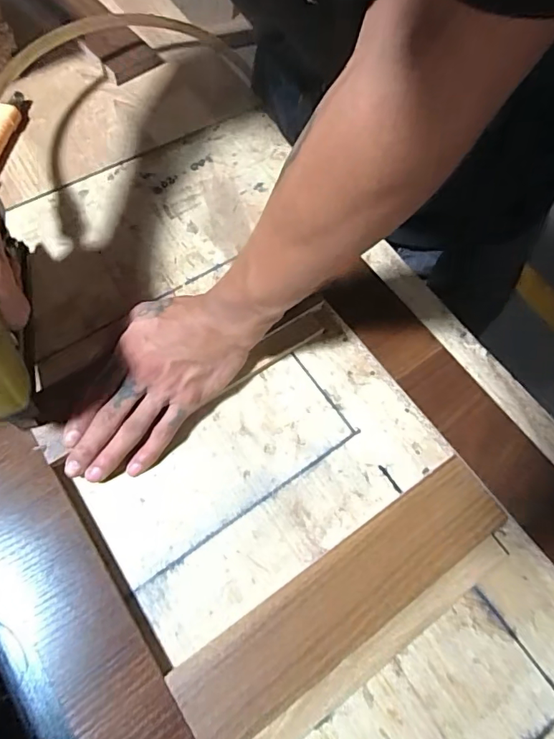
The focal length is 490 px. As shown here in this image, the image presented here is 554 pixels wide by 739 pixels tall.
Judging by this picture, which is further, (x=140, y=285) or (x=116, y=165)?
(x=116, y=165)

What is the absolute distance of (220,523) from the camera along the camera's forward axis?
0.377 metres

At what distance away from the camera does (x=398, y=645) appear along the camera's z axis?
0.355 metres

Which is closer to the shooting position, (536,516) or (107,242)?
(536,516)

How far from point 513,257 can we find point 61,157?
0.494 m

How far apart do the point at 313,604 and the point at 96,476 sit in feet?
0.608

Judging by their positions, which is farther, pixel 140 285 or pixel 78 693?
pixel 140 285

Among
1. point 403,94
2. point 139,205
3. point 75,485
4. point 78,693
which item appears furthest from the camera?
point 139,205

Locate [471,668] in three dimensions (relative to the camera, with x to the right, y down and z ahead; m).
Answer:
(0.138, 0.213, 0.360)

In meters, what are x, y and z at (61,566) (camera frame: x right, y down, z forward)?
(-0.152, 0.138, 0.338)

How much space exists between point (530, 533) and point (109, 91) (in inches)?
23.97

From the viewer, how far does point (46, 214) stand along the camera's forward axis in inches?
18.57

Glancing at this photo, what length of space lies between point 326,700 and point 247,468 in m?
0.166

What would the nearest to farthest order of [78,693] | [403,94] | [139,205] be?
[403,94] < [78,693] < [139,205]

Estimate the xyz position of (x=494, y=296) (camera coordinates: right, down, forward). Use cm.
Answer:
(24.9, -8.5, 57.2)

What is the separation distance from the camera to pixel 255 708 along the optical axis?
0.323 meters

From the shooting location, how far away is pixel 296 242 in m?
0.279

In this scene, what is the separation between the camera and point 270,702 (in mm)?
325

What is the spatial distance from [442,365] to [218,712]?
31.3 cm

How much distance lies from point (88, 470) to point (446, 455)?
0.948ft

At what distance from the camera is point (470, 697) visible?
352mm

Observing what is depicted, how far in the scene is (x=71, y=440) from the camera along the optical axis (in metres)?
0.366

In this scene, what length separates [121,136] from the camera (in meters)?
0.519
